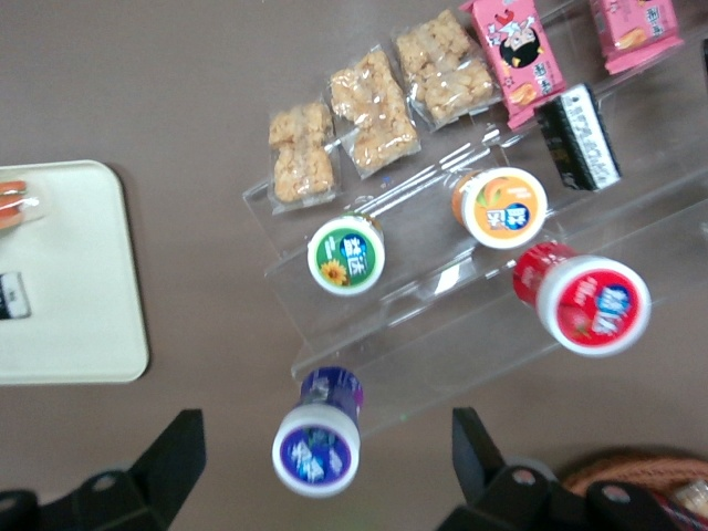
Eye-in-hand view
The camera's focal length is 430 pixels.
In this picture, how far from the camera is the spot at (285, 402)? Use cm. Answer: 51.6 cm
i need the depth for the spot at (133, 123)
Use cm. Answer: 47.0 cm
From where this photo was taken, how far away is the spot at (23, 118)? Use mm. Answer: 481 mm
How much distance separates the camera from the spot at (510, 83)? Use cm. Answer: 36.5 cm
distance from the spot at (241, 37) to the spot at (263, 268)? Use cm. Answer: 24.7 cm
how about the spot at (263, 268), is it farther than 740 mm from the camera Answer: no
